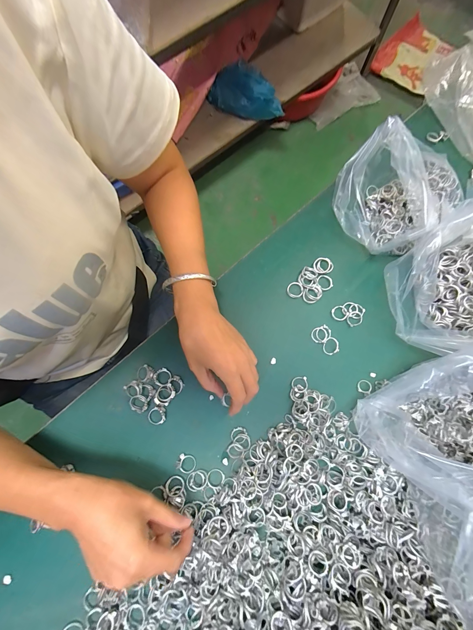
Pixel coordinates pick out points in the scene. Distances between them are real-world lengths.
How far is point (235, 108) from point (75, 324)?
3.584 ft

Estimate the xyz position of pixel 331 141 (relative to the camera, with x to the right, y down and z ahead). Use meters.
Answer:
(0.449, -0.817, 1.248)

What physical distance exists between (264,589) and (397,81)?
182.9 cm

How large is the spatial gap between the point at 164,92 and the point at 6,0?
4.91 inches

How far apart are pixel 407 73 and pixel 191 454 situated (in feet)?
5.941

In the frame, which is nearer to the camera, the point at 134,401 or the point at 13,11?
the point at 13,11

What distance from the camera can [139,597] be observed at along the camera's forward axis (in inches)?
11.79

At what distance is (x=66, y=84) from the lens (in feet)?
0.566

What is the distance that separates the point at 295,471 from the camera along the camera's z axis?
0.317 m

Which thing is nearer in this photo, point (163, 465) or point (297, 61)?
point (163, 465)

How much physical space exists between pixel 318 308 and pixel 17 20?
0.360m

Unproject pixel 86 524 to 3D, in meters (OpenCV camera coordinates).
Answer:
(-0.131, 0.183, 0.232)

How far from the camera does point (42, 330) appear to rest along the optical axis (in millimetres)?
224

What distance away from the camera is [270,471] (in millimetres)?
318

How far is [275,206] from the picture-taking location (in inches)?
46.20

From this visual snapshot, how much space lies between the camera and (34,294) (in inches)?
7.90

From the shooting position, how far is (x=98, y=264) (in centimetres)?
23.9

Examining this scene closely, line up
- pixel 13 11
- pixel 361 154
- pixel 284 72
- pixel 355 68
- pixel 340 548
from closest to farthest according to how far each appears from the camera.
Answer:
1. pixel 13 11
2. pixel 340 548
3. pixel 361 154
4. pixel 284 72
5. pixel 355 68

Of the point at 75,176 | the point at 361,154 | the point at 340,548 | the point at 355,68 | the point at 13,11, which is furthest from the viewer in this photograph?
the point at 355,68

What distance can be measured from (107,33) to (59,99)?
5.7 cm

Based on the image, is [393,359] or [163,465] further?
[393,359]

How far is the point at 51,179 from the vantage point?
0.183 m

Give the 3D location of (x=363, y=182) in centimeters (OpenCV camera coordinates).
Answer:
(18.5, -19.3, 38.7)
